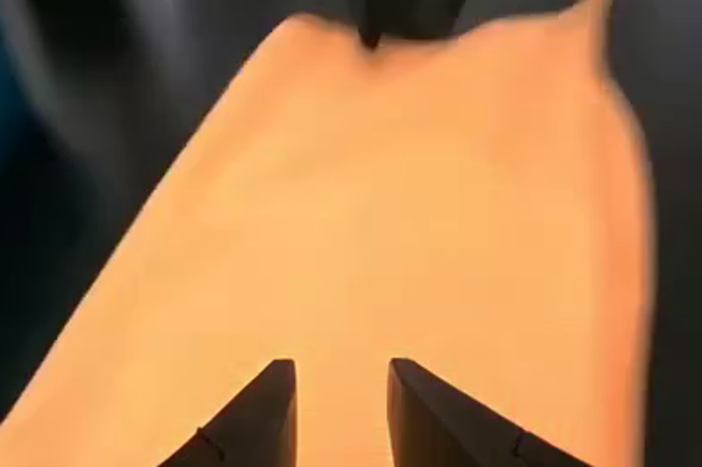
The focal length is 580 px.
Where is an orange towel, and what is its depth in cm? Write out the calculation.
Location: (396, 213)
Edges: (48, 355), (649, 268)
Span in the image = √((649 − 48)² + (355 − 268)²) = 607 px
Physical span ≈ 22.7 cm
Distance = focal length × physical span ÷ span in the image = 580 × 22.7 ÷ 607 = 21.7 cm
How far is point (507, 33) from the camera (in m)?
0.309
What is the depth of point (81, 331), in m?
0.234
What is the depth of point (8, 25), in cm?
47.3
